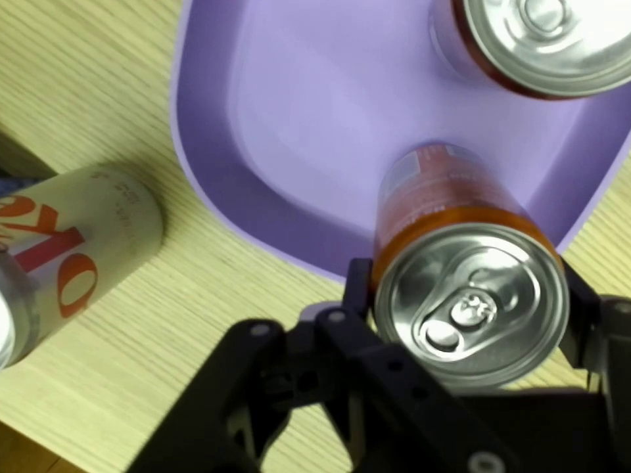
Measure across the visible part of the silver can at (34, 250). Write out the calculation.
Actual size ≈ 5.3 cm
Edge pixels: (13, 194), (63, 327)
Size in pixels = √((63 - 13)² + (327 - 194)²) = 142 px
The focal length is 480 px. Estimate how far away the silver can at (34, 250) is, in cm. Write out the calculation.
Depth = focal length · actual size / size in pixels = 480 · 5.3 / 142 = 17.9 cm
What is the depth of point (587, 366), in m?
0.134
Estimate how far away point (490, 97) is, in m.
0.213
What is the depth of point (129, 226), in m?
0.212
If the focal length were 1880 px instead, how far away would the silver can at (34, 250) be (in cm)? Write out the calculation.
Depth = focal length · actual size / size in pixels = 1880 · 5.3 / 142 = 70.2 cm
